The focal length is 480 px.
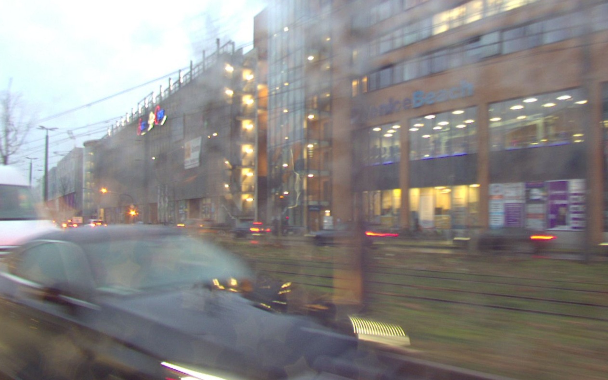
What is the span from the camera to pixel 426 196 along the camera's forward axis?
41312 mm

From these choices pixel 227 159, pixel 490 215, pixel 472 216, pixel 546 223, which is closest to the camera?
pixel 472 216

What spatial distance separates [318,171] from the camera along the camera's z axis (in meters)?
50.5

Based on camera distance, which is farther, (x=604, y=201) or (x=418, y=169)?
(x=418, y=169)

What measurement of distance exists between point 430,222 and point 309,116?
17.9 metres

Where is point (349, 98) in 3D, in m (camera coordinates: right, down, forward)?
(0.57, -1.10, 5.99)

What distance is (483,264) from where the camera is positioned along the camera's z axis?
16.5 meters

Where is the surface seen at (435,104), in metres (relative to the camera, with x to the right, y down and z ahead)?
(11.05, -6.97, 40.60)

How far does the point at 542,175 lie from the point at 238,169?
36.1m

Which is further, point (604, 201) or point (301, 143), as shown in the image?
point (301, 143)

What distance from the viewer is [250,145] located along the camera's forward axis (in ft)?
201

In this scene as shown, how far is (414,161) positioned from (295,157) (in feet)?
45.1

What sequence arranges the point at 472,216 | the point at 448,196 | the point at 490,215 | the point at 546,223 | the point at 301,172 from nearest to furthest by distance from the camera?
the point at 472,216
the point at 546,223
the point at 490,215
the point at 448,196
the point at 301,172

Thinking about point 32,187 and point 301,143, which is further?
point 301,143

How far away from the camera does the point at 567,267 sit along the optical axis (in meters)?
15.1

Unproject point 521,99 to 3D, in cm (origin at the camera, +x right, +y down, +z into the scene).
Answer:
(1604, -652, 3576)

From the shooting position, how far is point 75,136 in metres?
32.4

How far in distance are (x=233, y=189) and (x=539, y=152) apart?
119 ft

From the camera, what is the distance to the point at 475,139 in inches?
712

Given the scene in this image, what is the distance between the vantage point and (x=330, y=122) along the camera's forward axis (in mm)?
51781

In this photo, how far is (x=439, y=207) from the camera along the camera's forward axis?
132ft

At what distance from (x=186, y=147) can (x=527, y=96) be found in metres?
50.3

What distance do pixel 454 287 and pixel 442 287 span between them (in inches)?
21.7
